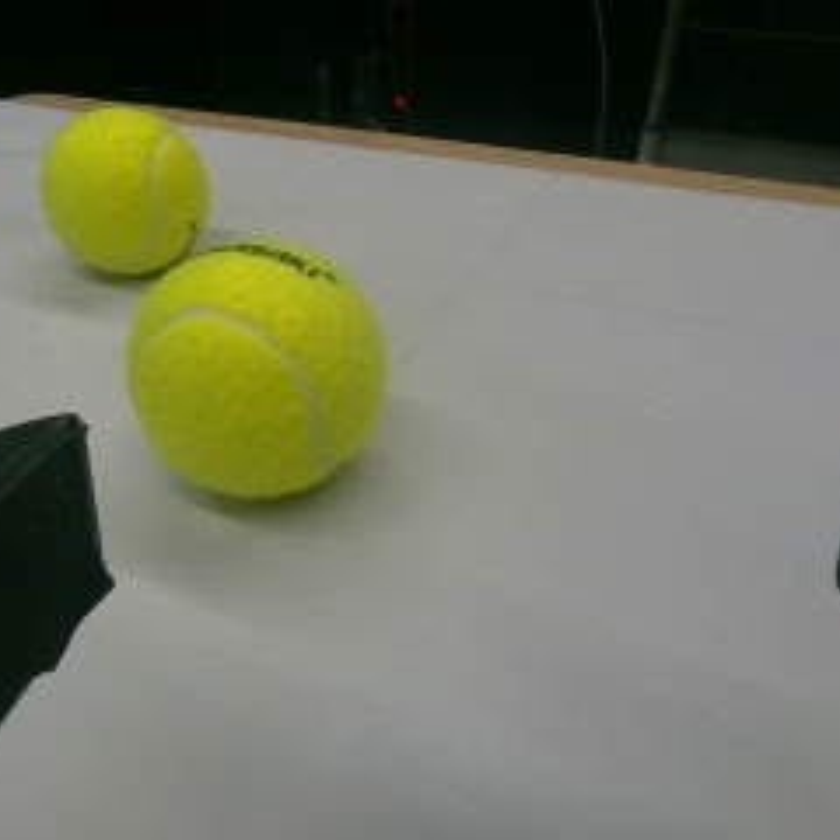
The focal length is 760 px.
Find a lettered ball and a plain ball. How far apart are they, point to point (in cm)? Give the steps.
Lettered ball: pixel (260, 369), depth ≈ 17.1 cm
Plain ball: pixel (127, 190), depth ≈ 28.5 cm
Gap across the image ≈ 10.3 cm
Depth gap = 28.5 - 17.1 = 11.4 cm
Distance = sqrt(gap across the image^2 + depth gap^2) = sqrt(10.3^2 + 11.4^2) = 15.4 cm
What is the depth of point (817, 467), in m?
0.221
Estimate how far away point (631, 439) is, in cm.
23.2
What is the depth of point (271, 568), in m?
0.189
